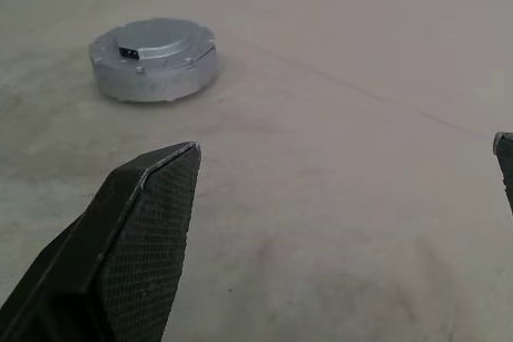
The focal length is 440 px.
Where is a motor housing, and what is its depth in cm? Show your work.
Location: (154, 61)
Opposite edges: (94, 71), (214, 51)
Apparent size = sqrt((214 - 94)^2 + (71 - 51)^2) = 122 px
Physical size ≈ 8.5 cm
Distance from the camera = focal length * physical size / apparent size = 440 * 8.5 / 122 = 30.7 cm
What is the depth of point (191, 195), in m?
0.10
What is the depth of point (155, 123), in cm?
29.8
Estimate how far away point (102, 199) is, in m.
0.07
